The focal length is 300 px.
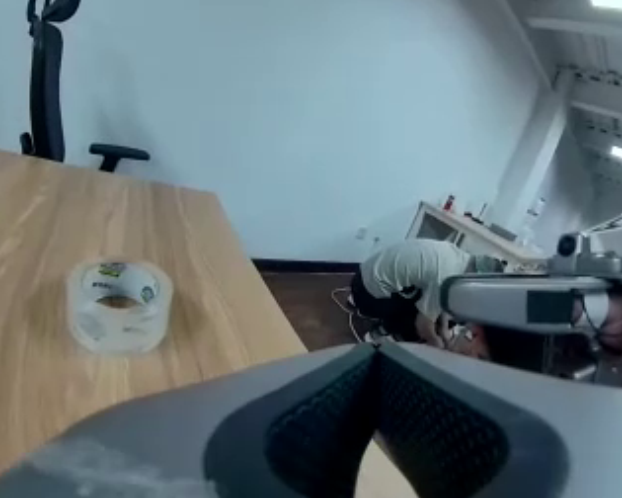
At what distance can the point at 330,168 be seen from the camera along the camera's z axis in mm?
1760

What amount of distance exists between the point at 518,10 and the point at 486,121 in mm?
1007

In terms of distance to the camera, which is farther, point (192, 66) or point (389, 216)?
point (389, 216)

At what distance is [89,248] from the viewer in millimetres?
396

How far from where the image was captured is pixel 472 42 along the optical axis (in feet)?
5.412

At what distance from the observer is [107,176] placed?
59.8 centimetres

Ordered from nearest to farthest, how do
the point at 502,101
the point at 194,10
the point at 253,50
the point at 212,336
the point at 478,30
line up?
the point at 212,336 < the point at 194,10 < the point at 253,50 < the point at 478,30 < the point at 502,101

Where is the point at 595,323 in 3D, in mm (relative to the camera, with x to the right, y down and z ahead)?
(157, 51, 125)

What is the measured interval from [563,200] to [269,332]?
4.697 m

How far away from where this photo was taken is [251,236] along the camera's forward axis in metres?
1.782

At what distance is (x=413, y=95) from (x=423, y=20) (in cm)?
49.9

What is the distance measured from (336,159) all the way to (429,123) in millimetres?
799

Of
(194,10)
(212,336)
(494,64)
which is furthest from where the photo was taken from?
(494,64)

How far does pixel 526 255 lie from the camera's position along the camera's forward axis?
1.684 m

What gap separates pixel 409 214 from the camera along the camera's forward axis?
2.334 metres

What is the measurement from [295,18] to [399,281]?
136.1 cm

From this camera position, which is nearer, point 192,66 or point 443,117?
point 192,66

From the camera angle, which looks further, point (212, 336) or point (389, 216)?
point (389, 216)

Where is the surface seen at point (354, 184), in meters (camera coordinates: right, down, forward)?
(0.282, -0.419, 1.908)

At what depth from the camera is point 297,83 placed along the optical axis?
1.374 m

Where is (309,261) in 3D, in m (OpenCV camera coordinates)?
(-0.015, 0.091, 2.100)

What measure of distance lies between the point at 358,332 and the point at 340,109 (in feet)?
4.263

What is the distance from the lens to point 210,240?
55.3 cm
